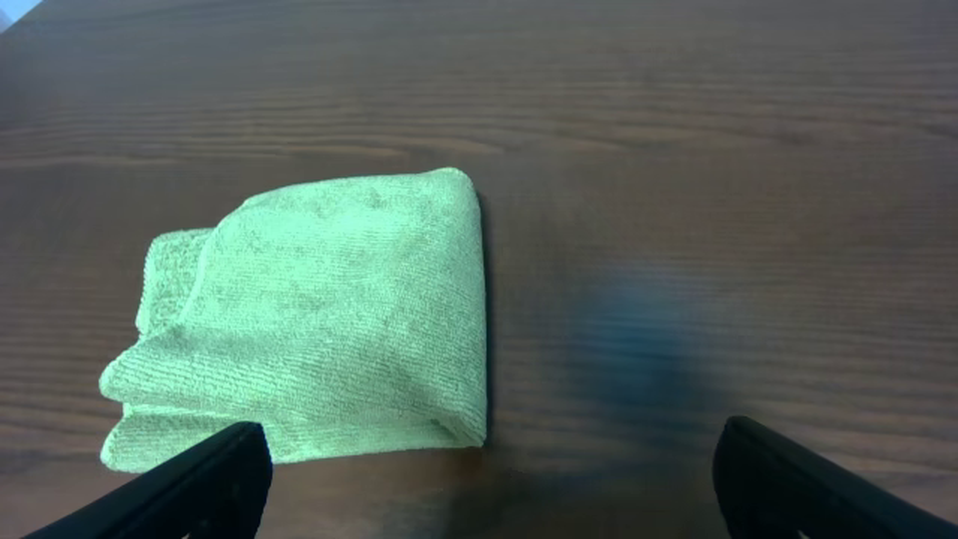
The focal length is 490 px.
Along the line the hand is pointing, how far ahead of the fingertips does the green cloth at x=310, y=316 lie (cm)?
9.4 centimeters

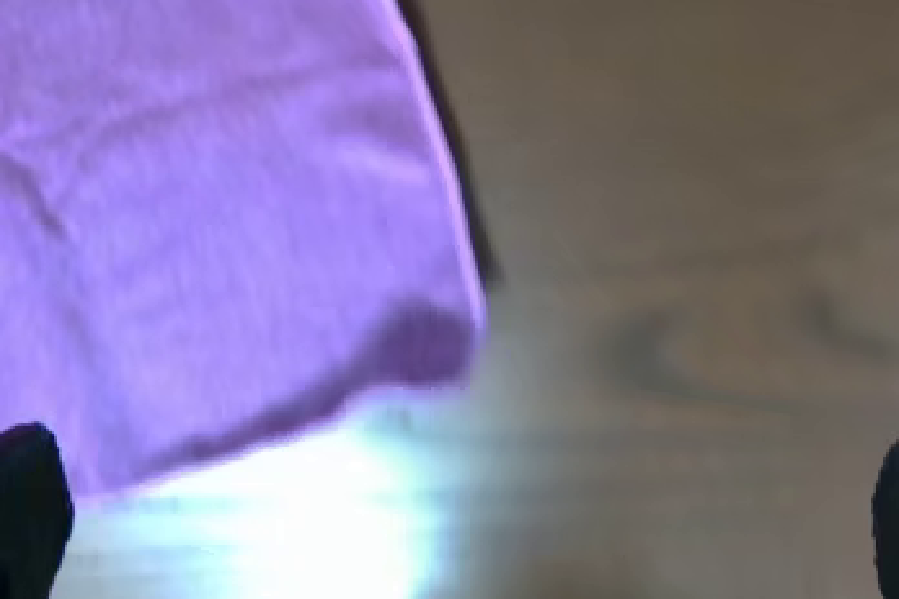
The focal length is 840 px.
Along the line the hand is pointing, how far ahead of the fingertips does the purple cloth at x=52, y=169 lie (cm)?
22.4 centimeters

